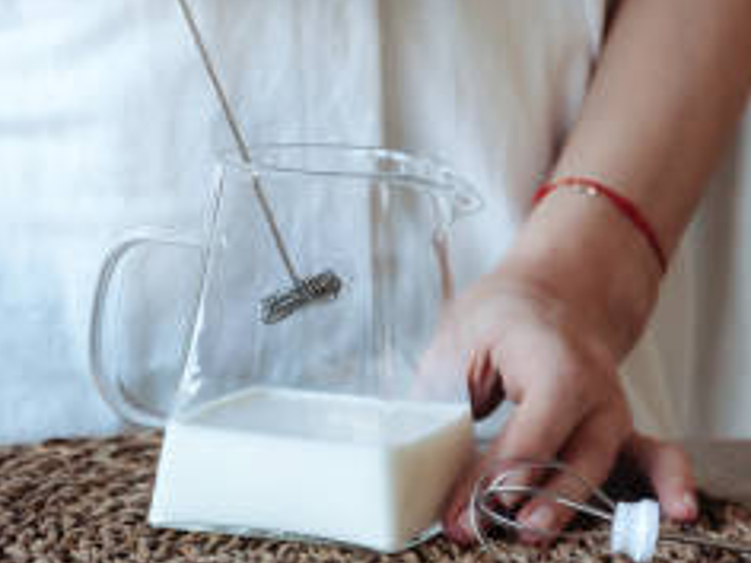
Prompt: To pick up the glass pitcher, how wide is it across?
Response: Looks like 10.5 cm.

Prompt: How far apart, point to point, are the glass pitcher near (310, 364) and the frother metal shaft near (233, 128)?
Response: Somewhere around 10.3 cm.

